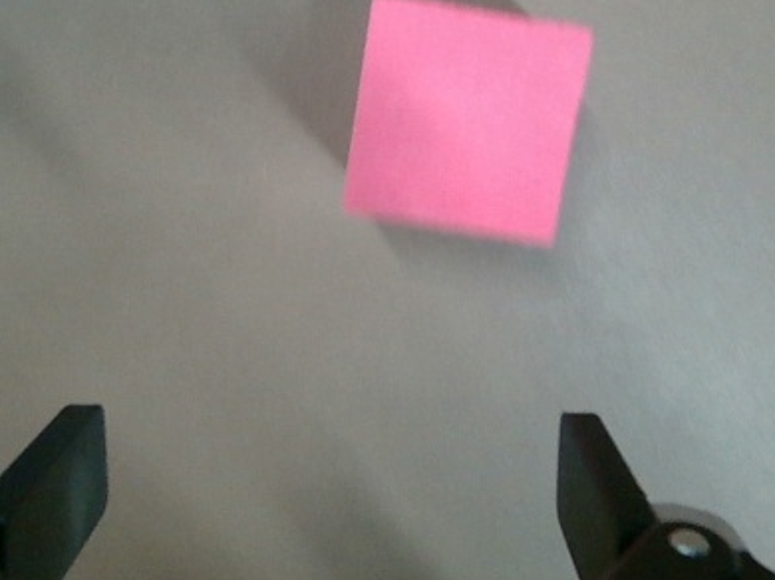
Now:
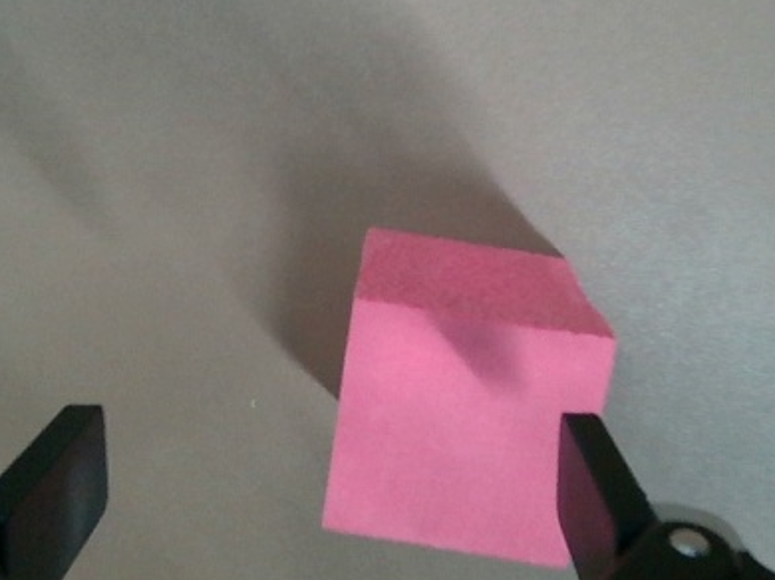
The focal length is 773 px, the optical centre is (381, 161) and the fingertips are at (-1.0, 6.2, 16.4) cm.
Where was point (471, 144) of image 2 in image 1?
out of view
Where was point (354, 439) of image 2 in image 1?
[371, 125]
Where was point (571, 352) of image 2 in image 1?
[557, 48]
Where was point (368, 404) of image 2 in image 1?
[384, 93]
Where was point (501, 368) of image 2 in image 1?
[499, 63]
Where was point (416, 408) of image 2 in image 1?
[426, 99]
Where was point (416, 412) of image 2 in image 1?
[426, 103]
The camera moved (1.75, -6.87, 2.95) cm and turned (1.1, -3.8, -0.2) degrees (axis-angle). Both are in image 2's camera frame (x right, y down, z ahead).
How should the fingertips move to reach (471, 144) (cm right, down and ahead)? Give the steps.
Match in image 1: out of view, so can't triangulate
Depth by eye ≈ 22.3 cm
Right of the camera = (x − centre x) × depth ÷ focal length = (471 − 381) × 22.3 ÷ 773 = 2.6 cm
Down from the camera = (y − centre y) × depth ÷ focal length = (144 − 161) × 22.3 ÷ 773 = -0.5 cm
Offset = (right, down, depth) − fingertips = (2.6, -0.5, 22.3) − (-1.0, 6.2, 16.4) = (3.6, -6.7, 5.9) cm
Is that point where the fingertips would close? no
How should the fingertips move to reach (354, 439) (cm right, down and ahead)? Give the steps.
Match in image 1: (371, 125)
Lens distortion: small
Corrected for the turn = (371, 125) rotated by (-1.1, 3.8, 0.2) degrees = (422, 140)
Disparity in y = 140 − 439 = -299 px
Pixels from centre = 140 − 161 = -21 px
Depth = (focal length × move down − pixels from centre × move ahead) ÷ disparity = (773 × (-6.87) − (-21) × 2.95) ÷ (-299) = (-5310.51 − (-61.95)) ÷ (-299) = -5248.56 ÷ (-299) = 17.6 cm
Right of the camera = (x − centre x) × depth ÷ focal length = (354 − 381) × 17.6 ÷ 773 = -0.6 cm
Down from the camera = (y − centre y) × depth ÷ focal length = (439 − 161) × 17.6 ÷ 773 = 6.3 cm
Offset = (right, down, depth) − fingertips = (-0.6, 6.3, 17.6) − (-1.0, 6.2, 16.4) = (0.4, 0.1, 1.2) cm
Is that point where the fingertips would close? maybe
